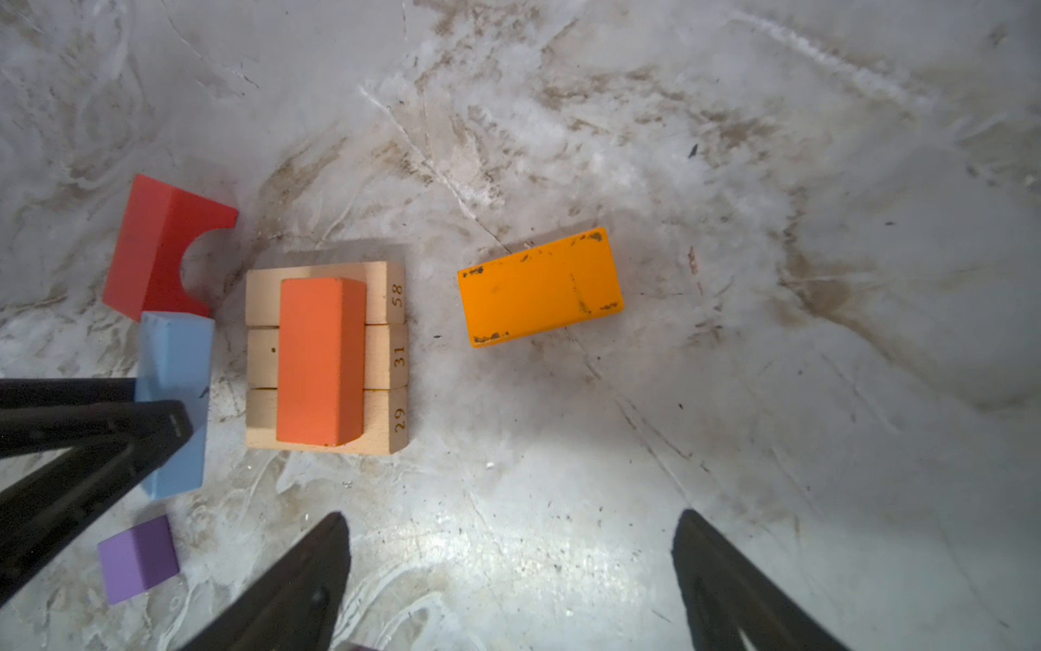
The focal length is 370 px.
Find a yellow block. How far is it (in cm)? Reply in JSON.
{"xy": [547, 288], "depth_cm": 13.2}
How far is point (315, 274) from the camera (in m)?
0.160
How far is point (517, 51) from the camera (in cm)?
15.4
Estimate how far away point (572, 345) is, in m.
0.143
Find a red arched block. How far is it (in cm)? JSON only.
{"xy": [168, 215], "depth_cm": 16.3}
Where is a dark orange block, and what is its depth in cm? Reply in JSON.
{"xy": [323, 304], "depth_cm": 14.0}
